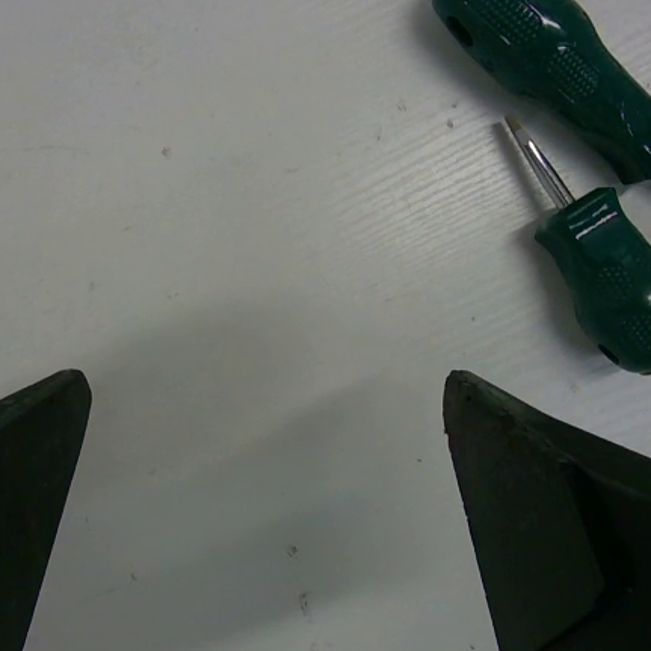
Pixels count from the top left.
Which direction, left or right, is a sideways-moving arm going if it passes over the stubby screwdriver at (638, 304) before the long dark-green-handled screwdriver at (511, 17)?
left
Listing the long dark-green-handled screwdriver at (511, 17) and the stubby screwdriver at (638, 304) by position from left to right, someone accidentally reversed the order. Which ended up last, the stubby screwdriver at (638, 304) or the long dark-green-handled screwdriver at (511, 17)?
the long dark-green-handled screwdriver
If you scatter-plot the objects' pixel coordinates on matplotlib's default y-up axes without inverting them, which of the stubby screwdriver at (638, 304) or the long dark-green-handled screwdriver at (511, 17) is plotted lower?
the long dark-green-handled screwdriver
